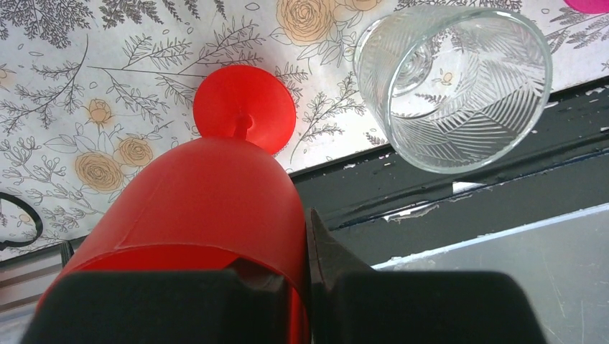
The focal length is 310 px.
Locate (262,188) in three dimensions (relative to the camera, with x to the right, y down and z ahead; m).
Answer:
(-0.015, 0.005, 0.104)

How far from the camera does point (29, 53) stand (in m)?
0.215

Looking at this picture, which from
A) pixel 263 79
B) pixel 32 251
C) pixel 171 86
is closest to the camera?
pixel 263 79

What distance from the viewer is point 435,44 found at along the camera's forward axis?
21.8cm

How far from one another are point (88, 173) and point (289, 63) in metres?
0.196

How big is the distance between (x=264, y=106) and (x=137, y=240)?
0.502 ft

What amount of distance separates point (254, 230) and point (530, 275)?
0.369 meters

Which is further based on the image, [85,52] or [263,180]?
[85,52]

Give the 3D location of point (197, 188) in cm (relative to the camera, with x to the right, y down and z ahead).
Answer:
(-3.3, 0.4, 9.3)

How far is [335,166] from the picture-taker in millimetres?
268

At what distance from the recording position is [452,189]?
0.278 m

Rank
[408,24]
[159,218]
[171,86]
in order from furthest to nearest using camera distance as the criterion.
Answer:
1. [171,86]
2. [408,24]
3. [159,218]

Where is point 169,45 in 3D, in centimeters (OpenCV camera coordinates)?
(-9.6, -9.1, 21.5)

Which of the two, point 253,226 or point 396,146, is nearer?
point 253,226

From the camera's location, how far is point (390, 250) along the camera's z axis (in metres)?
0.310

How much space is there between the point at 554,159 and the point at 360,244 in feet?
0.611

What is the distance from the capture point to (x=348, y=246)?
11.99 inches

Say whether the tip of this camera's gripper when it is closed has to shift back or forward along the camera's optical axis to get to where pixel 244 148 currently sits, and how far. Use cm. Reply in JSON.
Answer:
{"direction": "back", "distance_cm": 2.6}

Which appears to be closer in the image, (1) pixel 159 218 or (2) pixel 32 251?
(1) pixel 159 218

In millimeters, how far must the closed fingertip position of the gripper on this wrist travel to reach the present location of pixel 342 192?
133

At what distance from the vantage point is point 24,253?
1.003 feet

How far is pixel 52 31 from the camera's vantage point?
209 millimetres

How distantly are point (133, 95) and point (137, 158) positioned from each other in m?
0.054

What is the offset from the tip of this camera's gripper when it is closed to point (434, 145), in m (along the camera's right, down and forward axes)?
(0.068, -0.034, 0.008)

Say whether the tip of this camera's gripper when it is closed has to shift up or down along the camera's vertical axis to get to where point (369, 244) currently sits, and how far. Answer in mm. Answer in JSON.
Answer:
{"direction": "down", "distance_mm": 49}

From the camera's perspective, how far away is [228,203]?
0.091m

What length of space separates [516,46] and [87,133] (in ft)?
0.946
